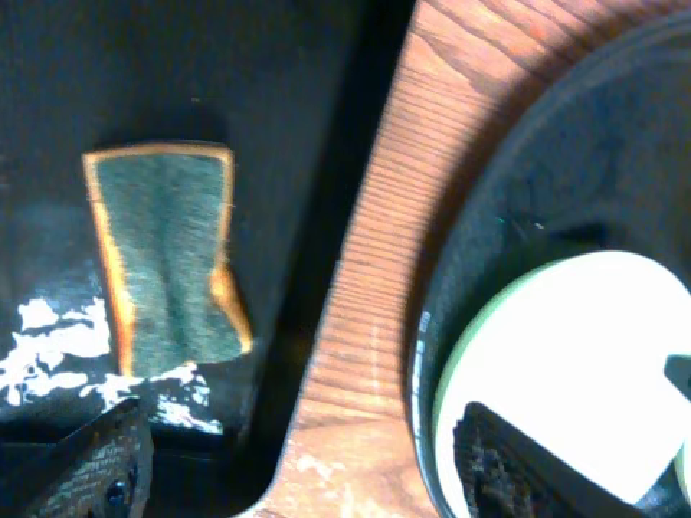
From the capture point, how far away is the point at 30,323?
183 mm

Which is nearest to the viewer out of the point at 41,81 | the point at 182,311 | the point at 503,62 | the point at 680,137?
the point at 41,81

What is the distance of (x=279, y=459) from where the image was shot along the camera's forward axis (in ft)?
0.655

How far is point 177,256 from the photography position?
19.5 centimetres

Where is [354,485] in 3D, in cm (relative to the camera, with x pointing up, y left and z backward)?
(-12.9, -0.5, -26.5)

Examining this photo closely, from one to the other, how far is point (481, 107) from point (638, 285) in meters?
0.149

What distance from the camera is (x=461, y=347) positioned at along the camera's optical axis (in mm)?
257

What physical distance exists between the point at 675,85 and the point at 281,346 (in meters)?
0.266

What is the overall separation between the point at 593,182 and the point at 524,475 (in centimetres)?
24.6

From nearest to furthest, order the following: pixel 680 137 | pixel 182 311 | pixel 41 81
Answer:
pixel 41 81 < pixel 182 311 < pixel 680 137

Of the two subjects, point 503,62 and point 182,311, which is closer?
point 182,311

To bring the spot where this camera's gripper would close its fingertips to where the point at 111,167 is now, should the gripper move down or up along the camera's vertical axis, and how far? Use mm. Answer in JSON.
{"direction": "up", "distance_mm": 71}

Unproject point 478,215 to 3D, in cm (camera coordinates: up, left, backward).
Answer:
(2.3, -6.8, -24.8)

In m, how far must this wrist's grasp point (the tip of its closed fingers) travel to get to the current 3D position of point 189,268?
0.123

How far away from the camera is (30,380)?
0.188 m

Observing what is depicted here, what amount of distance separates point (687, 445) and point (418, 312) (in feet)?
0.755

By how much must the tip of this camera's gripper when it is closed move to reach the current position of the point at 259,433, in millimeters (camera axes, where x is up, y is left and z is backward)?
(-49, 31, -124)

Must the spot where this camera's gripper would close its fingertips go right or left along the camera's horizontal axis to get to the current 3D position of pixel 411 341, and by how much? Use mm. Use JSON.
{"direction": "right", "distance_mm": 44}

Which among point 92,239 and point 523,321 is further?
point 523,321

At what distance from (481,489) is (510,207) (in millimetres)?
195

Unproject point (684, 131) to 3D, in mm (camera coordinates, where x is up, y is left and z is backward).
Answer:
(75, -198, -292)

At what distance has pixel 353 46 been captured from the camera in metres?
0.209

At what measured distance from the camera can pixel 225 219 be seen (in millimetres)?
203

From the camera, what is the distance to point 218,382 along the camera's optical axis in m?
0.219

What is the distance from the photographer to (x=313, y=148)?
21.2cm

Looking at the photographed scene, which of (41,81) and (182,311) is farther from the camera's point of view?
(182,311)

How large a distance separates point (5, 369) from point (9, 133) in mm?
97
